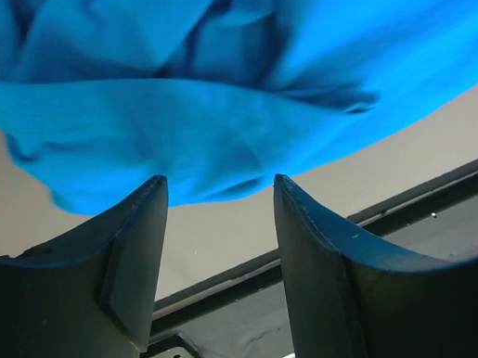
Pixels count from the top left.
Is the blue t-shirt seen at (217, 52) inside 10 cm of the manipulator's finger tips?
yes
